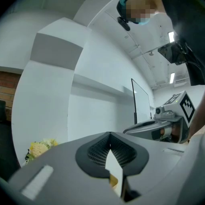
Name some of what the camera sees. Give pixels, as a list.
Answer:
- yellow container (113, 182)

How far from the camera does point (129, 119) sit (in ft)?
4.09

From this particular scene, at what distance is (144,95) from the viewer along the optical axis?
127.2cm

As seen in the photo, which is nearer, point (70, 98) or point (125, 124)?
point (70, 98)

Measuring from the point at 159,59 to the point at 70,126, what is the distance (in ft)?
11.13

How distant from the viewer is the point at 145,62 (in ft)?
6.12

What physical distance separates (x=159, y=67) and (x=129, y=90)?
103.02 inches

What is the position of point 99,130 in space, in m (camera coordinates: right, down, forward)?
(-0.044, 0.358, 0.740)

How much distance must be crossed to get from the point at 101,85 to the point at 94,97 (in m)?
0.18

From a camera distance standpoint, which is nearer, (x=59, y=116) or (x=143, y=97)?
(x=59, y=116)

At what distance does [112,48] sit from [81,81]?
118.6 centimetres

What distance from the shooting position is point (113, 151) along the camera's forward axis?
8.9cm

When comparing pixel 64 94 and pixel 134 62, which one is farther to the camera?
pixel 134 62

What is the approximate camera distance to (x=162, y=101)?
2860 millimetres

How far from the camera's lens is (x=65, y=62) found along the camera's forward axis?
40.5 centimetres

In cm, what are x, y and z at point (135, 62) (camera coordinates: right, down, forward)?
(129.8, -167.0, 197.8)

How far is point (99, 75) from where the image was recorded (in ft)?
2.33

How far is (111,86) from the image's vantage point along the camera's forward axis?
804 mm
